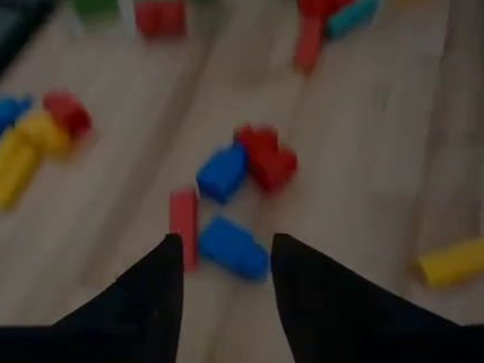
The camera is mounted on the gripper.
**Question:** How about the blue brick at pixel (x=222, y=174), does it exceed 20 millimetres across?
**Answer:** Yes

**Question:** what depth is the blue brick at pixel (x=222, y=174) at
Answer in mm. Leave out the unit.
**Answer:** 337

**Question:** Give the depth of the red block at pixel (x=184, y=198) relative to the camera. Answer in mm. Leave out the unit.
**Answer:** 351

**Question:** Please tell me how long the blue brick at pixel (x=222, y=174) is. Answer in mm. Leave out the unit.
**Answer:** 61

